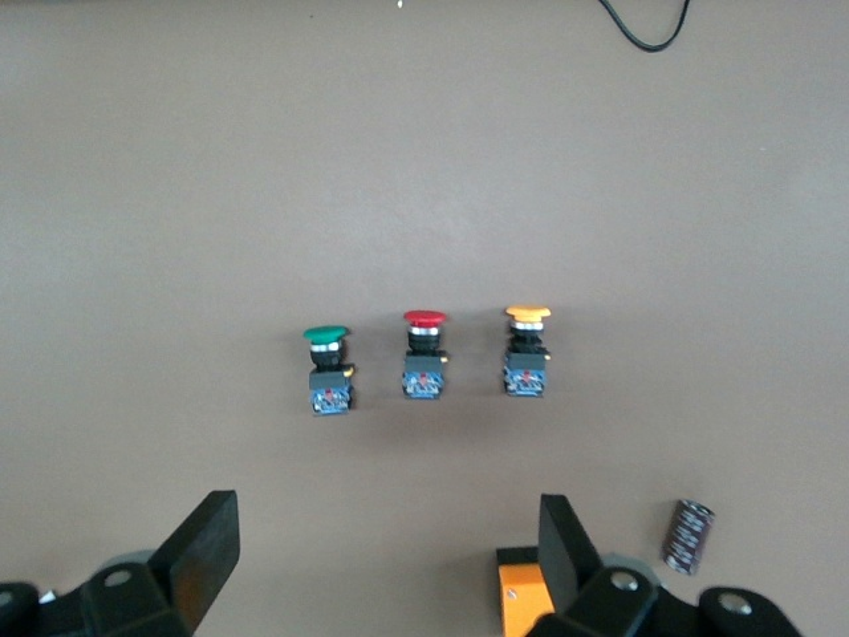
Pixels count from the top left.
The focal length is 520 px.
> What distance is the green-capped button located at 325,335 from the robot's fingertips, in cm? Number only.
30.7
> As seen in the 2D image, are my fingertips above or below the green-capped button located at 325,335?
below
